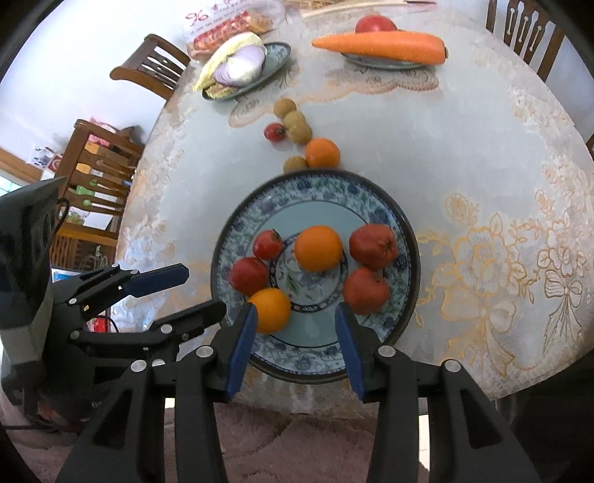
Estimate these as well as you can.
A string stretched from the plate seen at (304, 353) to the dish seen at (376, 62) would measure 35.3 centimetres.
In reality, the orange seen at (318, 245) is 3.5 centimetres wide.
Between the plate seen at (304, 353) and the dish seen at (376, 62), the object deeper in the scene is the dish.
